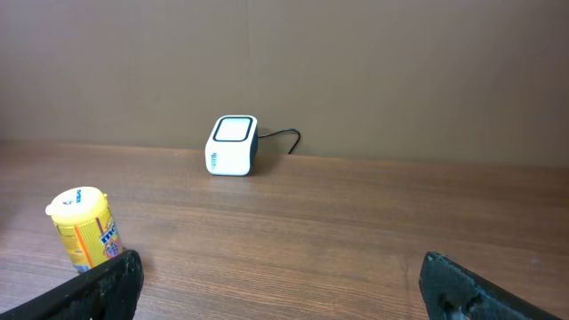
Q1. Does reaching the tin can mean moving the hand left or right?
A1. Left.

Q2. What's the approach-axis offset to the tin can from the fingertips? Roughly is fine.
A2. 19 cm.

